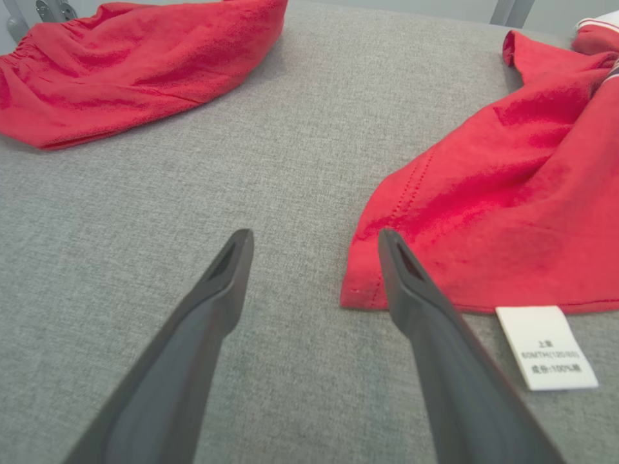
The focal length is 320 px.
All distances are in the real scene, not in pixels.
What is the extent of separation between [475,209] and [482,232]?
0.019 m

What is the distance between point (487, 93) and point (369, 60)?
9.2cm

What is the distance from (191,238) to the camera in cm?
15.0

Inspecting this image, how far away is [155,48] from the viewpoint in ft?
0.622

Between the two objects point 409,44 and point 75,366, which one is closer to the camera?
point 75,366

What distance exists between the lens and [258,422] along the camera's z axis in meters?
0.115

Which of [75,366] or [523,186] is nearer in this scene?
[75,366]

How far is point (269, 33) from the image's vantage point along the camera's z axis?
20.2 cm

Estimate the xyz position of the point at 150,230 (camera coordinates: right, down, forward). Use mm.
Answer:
(-78, -1, 152)

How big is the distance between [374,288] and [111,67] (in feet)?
0.725

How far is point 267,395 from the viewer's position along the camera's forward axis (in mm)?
119

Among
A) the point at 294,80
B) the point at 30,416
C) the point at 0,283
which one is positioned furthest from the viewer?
the point at 294,80

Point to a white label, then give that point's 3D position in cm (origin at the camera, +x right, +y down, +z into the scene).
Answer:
(545,348), at (8.7, 4.3, 11.4)

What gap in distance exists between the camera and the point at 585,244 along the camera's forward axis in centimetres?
14.3

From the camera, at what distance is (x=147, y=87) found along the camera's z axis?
183mm

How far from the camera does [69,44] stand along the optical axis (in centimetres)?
20.7

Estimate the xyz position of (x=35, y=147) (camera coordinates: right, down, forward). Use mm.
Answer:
(-171, -52, 186)
